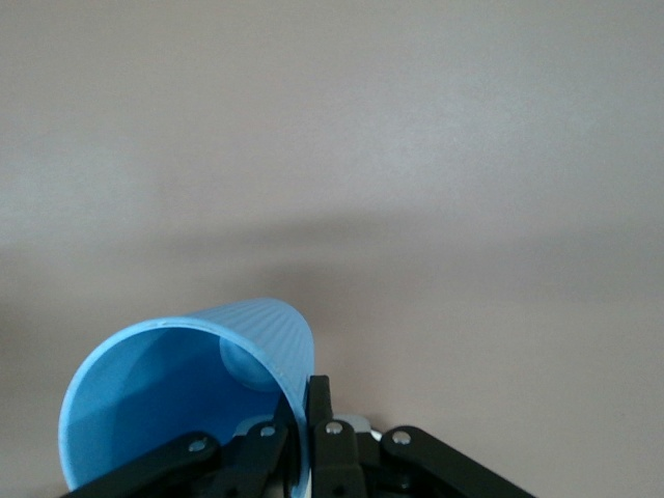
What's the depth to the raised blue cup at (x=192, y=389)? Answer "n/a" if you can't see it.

20 cm.

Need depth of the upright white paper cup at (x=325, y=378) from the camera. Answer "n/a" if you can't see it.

n/a

